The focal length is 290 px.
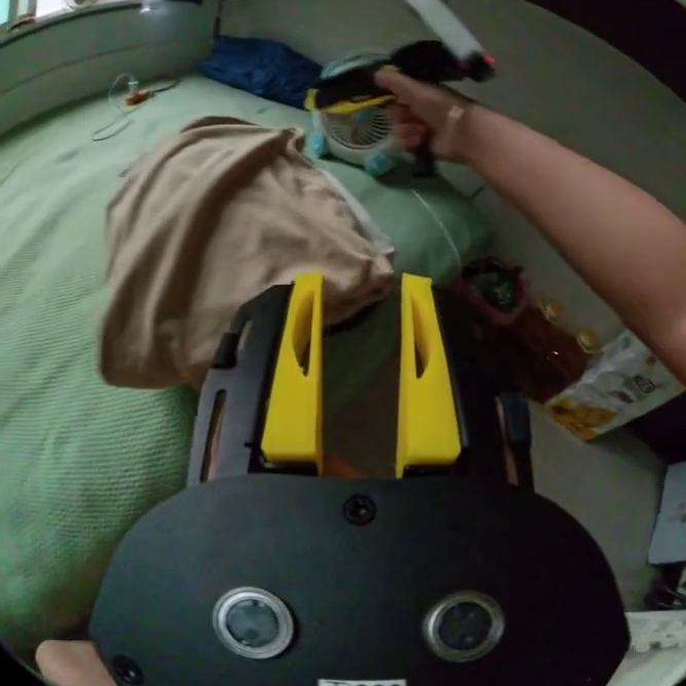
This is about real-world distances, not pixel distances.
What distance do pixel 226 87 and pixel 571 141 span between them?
58.03 inches

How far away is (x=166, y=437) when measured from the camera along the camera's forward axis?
1.074ft

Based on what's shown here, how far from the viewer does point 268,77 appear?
87.9cm

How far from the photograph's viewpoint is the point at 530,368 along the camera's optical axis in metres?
1.062

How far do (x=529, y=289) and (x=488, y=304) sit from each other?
23.8 cm

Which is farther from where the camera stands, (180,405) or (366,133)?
(366,133)

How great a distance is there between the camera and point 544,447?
1.016 m

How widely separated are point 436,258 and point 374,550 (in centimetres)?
62.9

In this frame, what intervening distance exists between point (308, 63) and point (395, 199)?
936 millimetres

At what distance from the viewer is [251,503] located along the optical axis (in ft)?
0.177

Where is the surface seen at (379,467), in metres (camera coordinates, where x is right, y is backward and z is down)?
(0.117, -0.941, 0.428)

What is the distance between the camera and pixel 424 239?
1.916ft

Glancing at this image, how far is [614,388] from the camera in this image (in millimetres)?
802

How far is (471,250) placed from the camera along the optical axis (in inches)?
27.07

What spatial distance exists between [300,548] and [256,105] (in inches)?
51.87

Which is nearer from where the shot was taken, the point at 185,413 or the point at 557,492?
the point at 185,413

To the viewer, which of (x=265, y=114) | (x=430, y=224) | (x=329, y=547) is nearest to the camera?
(x=329, y=547)

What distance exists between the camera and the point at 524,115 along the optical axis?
572 millimetres

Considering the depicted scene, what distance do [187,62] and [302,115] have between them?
982 millimetres

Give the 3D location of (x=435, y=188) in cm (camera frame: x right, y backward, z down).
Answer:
(25.4, -68.3, -41.8)

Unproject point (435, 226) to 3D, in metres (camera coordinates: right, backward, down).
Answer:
(0.218, -0.611, -0.269)

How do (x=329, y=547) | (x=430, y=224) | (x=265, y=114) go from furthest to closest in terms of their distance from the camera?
(x=265, y=114), (x=430, y=224), (x=329, y=547)

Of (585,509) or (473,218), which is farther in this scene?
(585,509)
